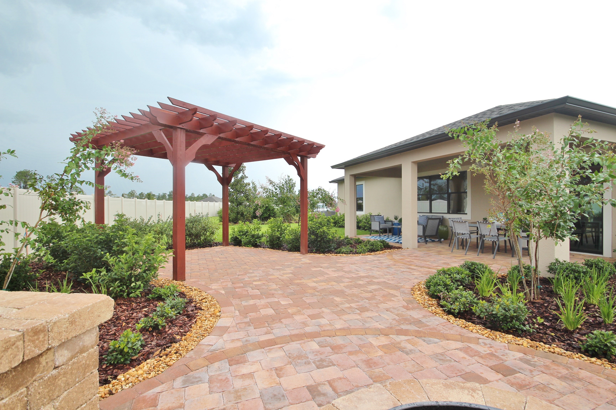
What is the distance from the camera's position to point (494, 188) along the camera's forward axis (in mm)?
4074

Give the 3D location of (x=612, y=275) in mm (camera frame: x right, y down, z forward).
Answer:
(5195, 1208, 4715)

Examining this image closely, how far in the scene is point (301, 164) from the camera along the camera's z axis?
308 inches

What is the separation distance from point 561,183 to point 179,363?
467cm

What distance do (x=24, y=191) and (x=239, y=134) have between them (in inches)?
198

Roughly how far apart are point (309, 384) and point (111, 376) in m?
1.53

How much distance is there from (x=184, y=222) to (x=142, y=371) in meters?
3.04

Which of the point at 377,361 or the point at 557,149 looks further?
the point at 557,149

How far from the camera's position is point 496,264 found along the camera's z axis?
6.11 meters

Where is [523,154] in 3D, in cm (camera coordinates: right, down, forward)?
(276, -65, 354)

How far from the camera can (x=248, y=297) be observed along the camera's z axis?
13.4 feet

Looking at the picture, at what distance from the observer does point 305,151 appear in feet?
24.9

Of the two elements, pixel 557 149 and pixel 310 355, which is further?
pixel 557 149

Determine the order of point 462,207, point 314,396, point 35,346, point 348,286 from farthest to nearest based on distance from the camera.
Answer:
point 462,207 > point 348,286 > point 314,396 > point 35,346

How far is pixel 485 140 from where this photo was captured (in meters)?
3.70

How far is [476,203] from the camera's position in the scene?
32.9 ft

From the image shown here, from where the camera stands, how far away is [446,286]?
4070mm

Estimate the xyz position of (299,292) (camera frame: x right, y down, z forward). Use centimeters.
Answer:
(-14, 136, 426)

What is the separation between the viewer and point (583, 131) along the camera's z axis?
354 cm

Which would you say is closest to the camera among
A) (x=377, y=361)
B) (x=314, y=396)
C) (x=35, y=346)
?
(x=35, y=346)

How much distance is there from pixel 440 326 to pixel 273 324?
188 centimetres

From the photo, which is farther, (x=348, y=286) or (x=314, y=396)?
(x=348, y=286)

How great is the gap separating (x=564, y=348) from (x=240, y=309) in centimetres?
345
